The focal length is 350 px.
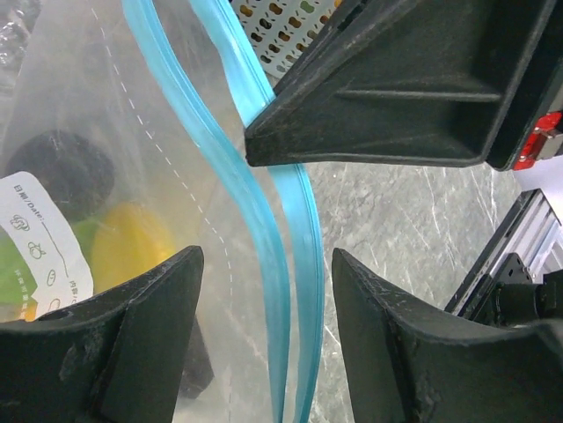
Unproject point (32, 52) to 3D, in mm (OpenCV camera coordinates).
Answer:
(-222, -145, 306)

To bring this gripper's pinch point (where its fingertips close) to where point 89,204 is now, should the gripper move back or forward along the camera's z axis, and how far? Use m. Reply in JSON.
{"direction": "forward", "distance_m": 0.151}

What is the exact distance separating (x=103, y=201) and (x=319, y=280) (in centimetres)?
25.1

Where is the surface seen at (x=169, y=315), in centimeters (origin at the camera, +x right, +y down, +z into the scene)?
(-3.3, 3.0, 10.3)

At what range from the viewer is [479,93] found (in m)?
0.10

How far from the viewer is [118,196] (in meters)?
0.31

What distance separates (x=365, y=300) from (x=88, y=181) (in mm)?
296

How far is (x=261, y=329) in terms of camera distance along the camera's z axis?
0.35m

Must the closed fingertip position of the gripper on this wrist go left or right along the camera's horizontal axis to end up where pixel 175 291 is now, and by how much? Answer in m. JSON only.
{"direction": "left", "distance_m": 0.034}

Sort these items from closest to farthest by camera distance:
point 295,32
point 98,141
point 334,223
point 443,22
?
point 443,22
point 98,141
point 295,32
point 334,223

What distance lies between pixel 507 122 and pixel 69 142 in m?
0.33

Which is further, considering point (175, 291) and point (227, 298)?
point (227, 298)

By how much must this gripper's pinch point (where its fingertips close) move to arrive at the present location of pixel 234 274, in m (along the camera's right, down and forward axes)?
(-0.049, 0.043, 0.205)

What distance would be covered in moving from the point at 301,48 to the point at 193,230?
22.0 centimetres

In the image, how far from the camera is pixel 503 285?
544mm

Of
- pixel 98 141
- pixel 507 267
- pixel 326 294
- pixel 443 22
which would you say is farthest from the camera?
pixel 507 267

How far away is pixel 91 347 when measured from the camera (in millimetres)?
62

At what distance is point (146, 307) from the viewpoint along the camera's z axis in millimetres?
87

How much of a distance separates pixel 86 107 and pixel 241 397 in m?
0.31

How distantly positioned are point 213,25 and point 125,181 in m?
0.25

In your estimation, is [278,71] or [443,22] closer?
[443,22]

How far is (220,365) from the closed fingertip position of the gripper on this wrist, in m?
0.23

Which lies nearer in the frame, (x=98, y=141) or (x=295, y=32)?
(x=98, y=141)

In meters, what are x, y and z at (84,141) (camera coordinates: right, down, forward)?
(-0.179, -0.066, 0.312)

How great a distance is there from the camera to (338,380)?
0.39m

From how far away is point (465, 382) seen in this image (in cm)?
4.5

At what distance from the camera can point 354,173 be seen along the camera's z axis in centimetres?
46.1
